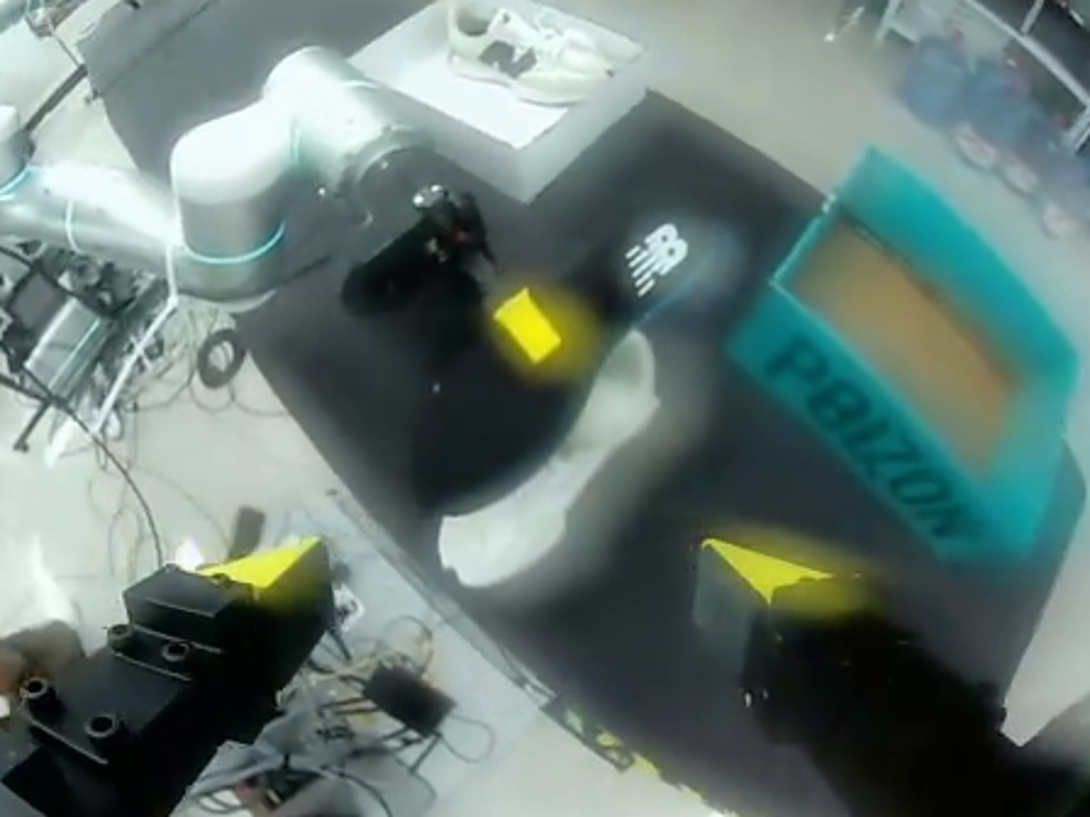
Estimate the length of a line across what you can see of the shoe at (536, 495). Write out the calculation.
Actual span ≈ 27.2 cm
Edges: (456, 577), (655, 376)
Apparent span = sqrt((655 - 456)^2 + (577 - 376)^2) = 283 px
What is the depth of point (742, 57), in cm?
180.0
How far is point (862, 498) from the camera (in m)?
0.48
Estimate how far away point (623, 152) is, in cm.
67.2
